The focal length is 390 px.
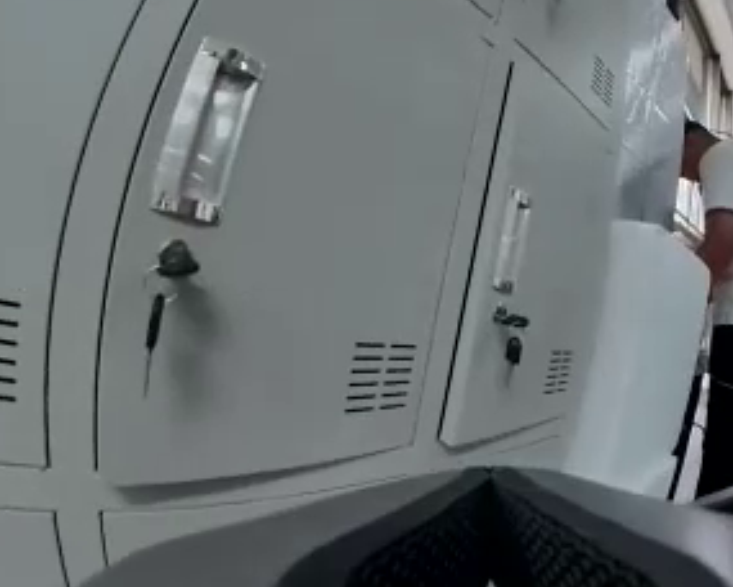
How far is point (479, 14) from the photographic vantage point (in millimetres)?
335

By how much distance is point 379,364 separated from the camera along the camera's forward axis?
0.330m

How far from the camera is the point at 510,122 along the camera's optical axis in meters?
0.371

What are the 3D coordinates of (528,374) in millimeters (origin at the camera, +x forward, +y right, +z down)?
(433, 190, 100)

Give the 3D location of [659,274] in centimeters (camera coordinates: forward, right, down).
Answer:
(52.7, 48.6, -3.2)

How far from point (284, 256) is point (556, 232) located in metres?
0.335

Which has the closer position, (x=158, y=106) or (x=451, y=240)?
(x=158, y=106)

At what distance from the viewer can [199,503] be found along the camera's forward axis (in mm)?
270

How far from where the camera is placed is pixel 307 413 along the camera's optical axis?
0.295 metres

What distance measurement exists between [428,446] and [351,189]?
0.256 m

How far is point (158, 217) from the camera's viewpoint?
0.738 ft

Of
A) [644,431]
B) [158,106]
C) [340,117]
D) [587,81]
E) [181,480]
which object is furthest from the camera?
[644,431]

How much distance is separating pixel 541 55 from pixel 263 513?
55.2cm

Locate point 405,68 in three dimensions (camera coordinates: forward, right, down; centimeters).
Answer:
(30.0, 2.3, -18.8)

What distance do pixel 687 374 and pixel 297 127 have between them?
988 mm

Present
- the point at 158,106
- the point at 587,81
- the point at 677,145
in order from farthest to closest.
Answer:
the point at 677,145 > the point at 587,81 > the point at 158,106

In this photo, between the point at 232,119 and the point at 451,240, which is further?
the point at 451,240

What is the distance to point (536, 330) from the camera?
1.417 feet

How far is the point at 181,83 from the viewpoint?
0.717ft

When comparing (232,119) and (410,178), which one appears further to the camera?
(410,178)

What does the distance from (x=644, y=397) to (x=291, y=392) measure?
2.050 ft

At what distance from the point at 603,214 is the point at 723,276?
65.8cm

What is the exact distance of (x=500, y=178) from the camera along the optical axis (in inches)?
14.62
